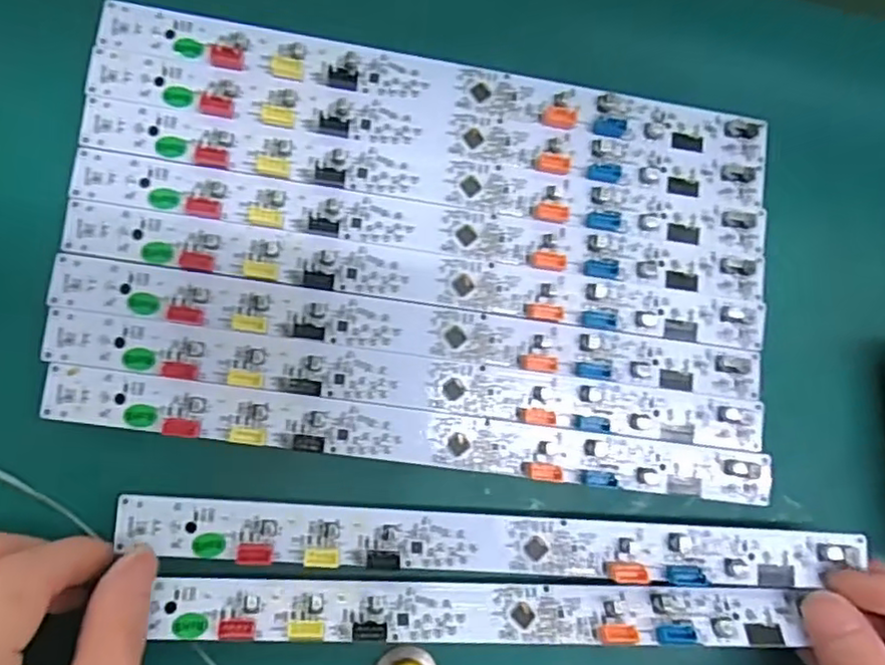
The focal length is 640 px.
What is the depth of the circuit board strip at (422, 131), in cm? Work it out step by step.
Opposite edges: (89, 79), (763, 183)
Actual size ≈ 28.8 cm
Apparent size = sqrt((763 - 89)^2 + (183 - 79)^2) = 682 px
Depth = focal length * actual size / apparent size = 640 * 28.8 / 682 = 27.0 cm
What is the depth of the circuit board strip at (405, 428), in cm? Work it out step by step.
Opposite edges: (44, 391), (769, 484)
Actual size ≈ 28.9 cm
Apparent size = sqrt((769 - 44)^2 + (484 - 391)^2) = 731 px
Depth = focal length * actual size / apparent size = 640 * 28.9 / 731 = 25.3 cm
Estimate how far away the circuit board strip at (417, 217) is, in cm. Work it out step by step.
Opposite edges: (76, 163), (763, 265)
Actual size ≈ 28.8 cm
Apparent size = sqrt((763 - 76)^2 + (265 - 163)^2) = 695 px
Depth = focal length * actual size / apparent size = 640 * 28.8 / 695 = 26.5 cm
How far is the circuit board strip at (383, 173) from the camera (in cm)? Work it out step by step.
Opposite edges: (85, 103), (765, 213)
Actual size ≈ 28.9 cm
Apparent size = sqrt((765 - 85)^2 + (213 - 103)^2) = 689 px
Depth = focal length * actual size / apparent size = 640 * 28.9 / 689 = 26.8 cm
